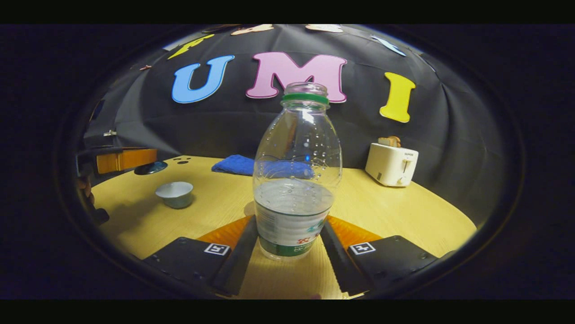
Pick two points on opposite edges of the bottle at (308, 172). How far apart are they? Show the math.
True span: about 6.5 cm
Endpoints: (254, 166), (341, 176)
Span in pixels = sqrt((341 - 254)^2 + (176 - 166)^2) = 88 px
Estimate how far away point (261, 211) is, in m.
0.10
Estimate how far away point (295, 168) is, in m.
0.09
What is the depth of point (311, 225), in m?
0.10
